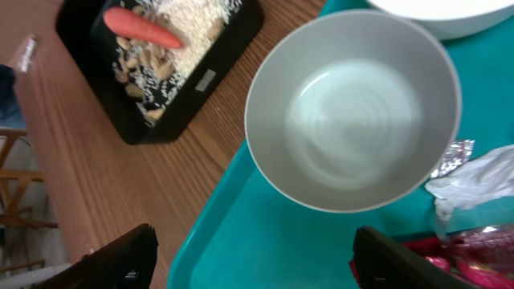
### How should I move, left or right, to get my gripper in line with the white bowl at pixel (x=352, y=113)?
right

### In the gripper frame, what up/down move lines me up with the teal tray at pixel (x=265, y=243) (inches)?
3.6 down

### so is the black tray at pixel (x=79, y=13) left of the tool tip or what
Yes.

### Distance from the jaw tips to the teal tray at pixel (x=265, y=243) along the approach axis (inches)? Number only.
3.4

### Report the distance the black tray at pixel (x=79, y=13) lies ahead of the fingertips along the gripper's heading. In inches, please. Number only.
12.8

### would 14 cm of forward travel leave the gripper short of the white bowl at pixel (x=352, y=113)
No.

